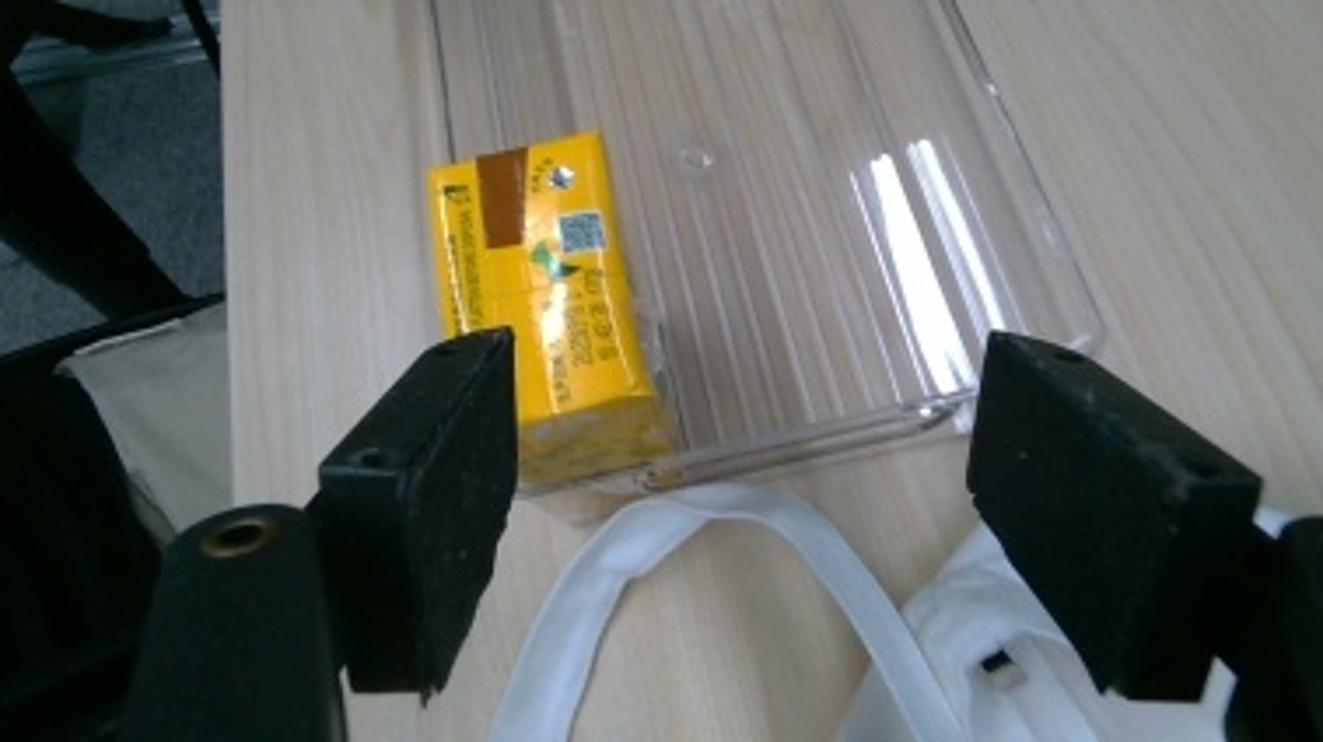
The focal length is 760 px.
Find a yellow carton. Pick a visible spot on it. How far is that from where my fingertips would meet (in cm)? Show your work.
Where the fingertips would meet: at (731, 366), depth ≈ 11.2 cm
Yellow carton: at (530, 264), depth ≈ 15.8 cm
Forward = object depth - fingertip depth = 15.8 - 11.2 = 4.6 cm
Right of the fingertips ≈ -3.8 cm
Down from the fingertips ≈ -1.8 cm
Straight-line distance = √(forward² + right² + down²) = √(4.6² + (-3.8)² + (-1.8)²) = 6.2 cm
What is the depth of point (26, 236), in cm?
44.8
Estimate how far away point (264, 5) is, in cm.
34.2
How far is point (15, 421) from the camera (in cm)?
35.4
